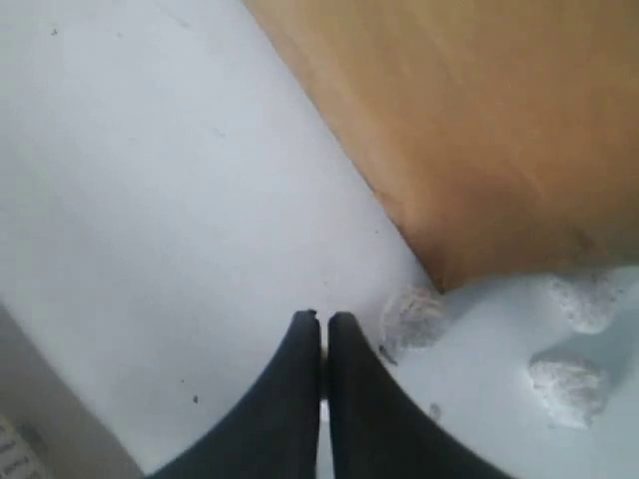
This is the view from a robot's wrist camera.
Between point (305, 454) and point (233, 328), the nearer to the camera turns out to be point (305, 454).
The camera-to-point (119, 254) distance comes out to 145mm.
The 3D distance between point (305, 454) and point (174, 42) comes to 133mm.
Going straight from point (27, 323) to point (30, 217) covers 31mm.
